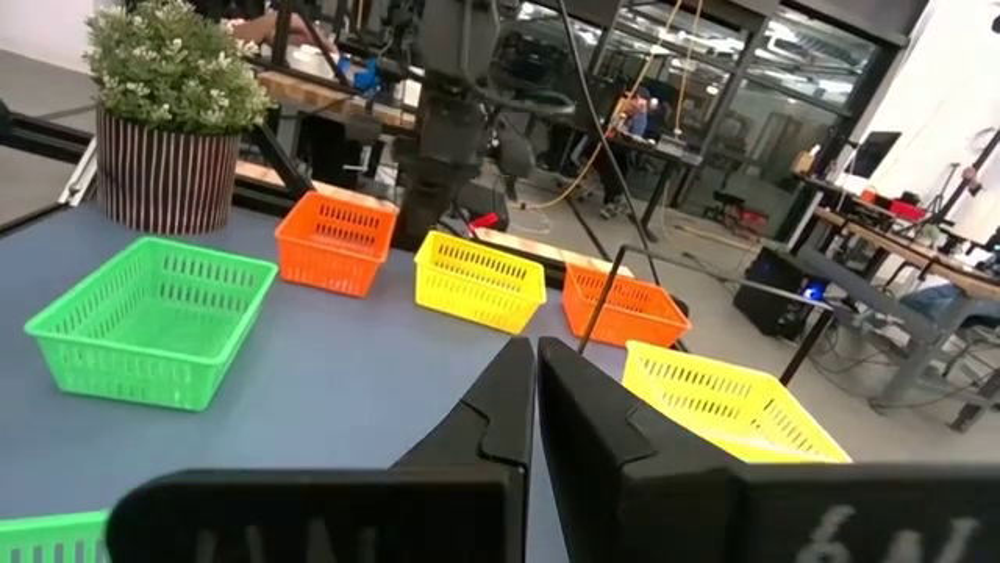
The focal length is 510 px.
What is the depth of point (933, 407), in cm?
308.4
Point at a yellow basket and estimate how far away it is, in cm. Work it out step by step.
Pixel: (480, 283)
Edge pixels: (416, 264), (541, 303)
Size in the image = √((541 − 416)² + (303 − 264)²) = 131 px
Physical size ≈ 14.5 cm
Depth = focal length × physical size ÷ size in the image = 510 × 14.5 ÷ 131 = 56.5 cm
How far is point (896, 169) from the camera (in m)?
4.290
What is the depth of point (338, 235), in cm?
65.7
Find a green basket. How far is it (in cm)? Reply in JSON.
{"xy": [161, 296], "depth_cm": 43.9}
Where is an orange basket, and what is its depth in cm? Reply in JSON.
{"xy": [335, 232], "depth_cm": 65.6}
